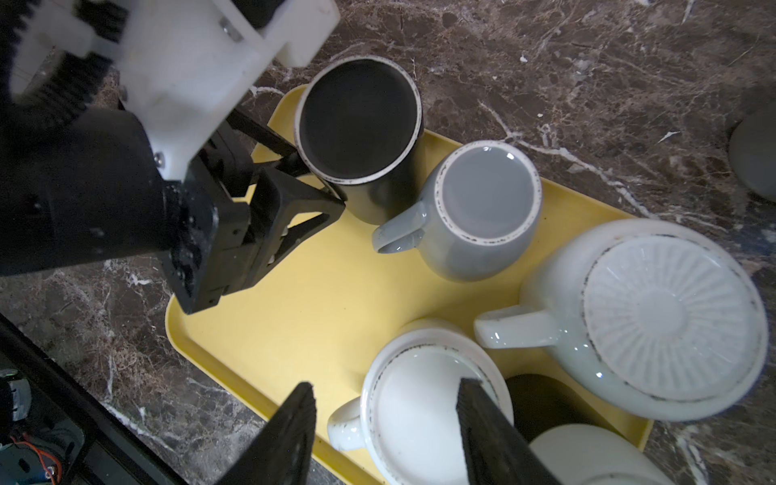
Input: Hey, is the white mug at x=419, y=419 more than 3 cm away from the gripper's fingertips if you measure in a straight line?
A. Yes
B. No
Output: A
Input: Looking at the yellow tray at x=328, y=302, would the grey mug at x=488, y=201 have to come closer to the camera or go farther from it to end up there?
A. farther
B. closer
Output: A
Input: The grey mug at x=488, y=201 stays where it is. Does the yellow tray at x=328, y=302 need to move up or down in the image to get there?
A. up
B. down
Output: A
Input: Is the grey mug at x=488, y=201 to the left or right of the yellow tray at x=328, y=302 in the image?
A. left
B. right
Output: B
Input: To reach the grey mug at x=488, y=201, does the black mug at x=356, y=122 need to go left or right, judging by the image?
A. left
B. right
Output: B
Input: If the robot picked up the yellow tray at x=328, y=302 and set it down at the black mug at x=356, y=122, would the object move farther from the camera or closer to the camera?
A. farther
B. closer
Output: B
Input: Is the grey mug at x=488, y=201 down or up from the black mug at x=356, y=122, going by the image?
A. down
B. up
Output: A
